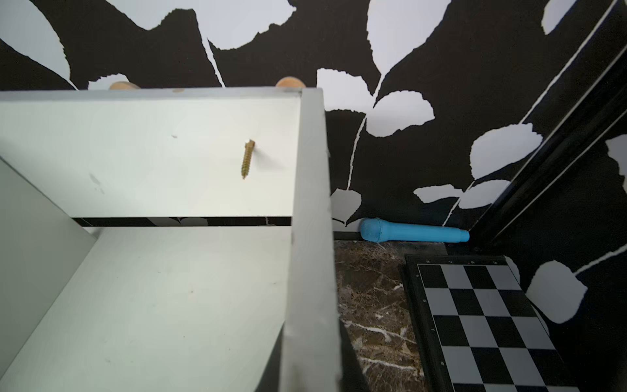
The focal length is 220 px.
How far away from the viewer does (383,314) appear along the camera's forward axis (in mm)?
381

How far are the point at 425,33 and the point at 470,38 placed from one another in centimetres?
5.1

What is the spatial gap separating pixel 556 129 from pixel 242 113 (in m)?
0.44

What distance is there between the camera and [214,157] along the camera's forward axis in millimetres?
129

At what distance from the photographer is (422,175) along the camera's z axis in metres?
0.39

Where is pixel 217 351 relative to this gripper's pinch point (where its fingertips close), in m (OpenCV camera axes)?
(-0.059, 0.037, 0.043)

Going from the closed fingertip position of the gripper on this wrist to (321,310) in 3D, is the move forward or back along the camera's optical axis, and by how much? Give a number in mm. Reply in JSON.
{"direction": "back", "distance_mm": 37}

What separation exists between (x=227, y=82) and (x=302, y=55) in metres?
0.10

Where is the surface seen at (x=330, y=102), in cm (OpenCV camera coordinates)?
(2.8, -12.7, 30.0)

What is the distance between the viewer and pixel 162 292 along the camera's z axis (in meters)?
0.16

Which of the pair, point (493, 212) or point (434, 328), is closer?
point (434, 328)

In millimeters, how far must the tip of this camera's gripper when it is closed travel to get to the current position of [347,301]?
329

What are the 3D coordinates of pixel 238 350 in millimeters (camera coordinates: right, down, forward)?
(-45, 87, 138)

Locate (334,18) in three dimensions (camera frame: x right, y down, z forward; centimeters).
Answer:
(2.5, -18.2, 23.3)

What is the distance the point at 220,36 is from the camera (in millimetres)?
247

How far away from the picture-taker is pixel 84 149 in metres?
0.13

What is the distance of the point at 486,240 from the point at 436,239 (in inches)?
4.22

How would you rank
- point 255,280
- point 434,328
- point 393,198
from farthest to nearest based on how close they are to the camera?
point 393,198 → point 434,328 → point 255,280

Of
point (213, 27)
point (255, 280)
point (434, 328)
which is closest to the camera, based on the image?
point (255, 280)

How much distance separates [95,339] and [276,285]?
0.12 meters

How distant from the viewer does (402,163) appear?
1.212ft

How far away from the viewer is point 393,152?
0.35m

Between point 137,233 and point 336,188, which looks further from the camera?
point 336,188

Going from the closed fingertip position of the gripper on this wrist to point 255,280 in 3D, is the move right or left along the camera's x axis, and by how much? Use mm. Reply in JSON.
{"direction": "left", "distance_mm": 42}

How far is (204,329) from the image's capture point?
0.481 ft

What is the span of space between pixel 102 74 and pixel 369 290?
0.50 m

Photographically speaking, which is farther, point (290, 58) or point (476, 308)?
point (476, 308)
